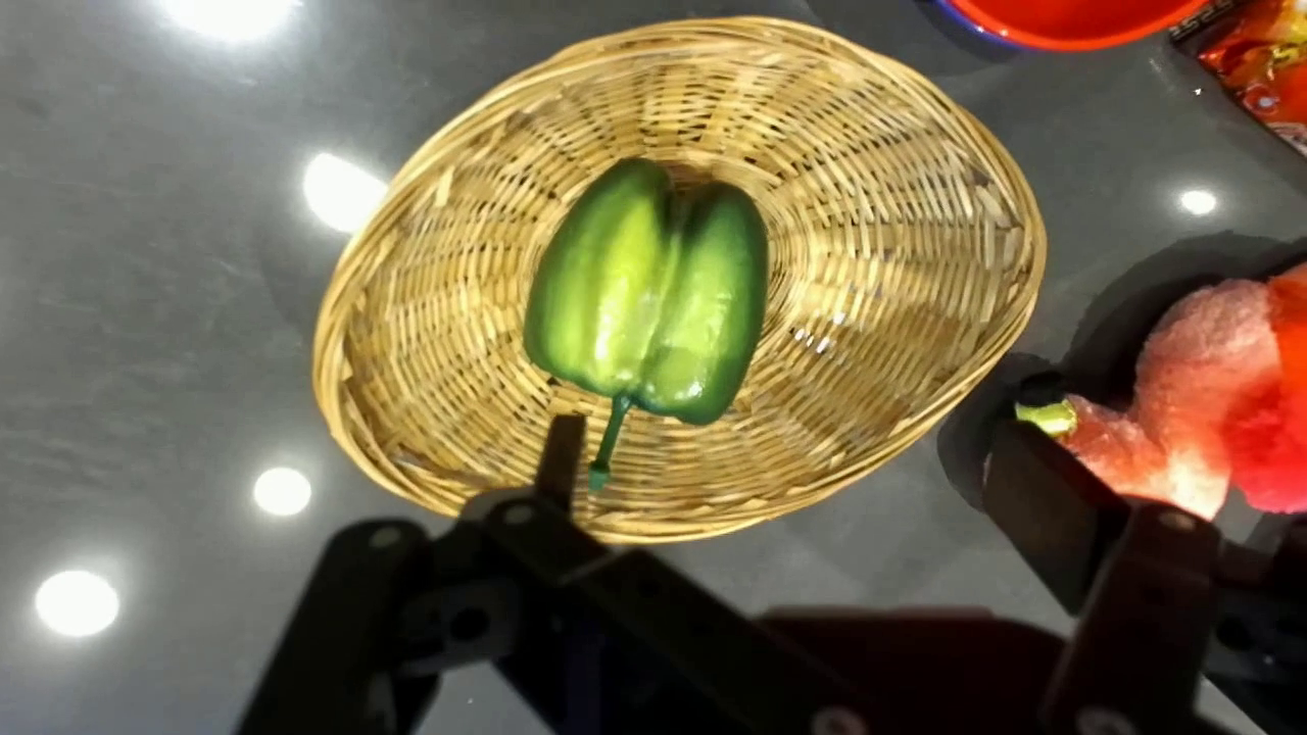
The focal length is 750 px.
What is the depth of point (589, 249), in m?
0.229
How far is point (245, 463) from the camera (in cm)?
31.5
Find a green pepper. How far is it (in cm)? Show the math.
Pixel: (646, 302)
Endpoints: (540, 367), (765, 232)
Span in pixels = √((765 − 540)² + (367 − 232)²) = 262 px
True span ≈ 8.4 cm
Depth = focal length × true span ÷ span in pixels = 750 × 8.4 ÷ 262 = 24.0 cm
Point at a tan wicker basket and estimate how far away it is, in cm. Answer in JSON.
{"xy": [751, 100], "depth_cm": 26.0}
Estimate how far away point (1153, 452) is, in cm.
30.9
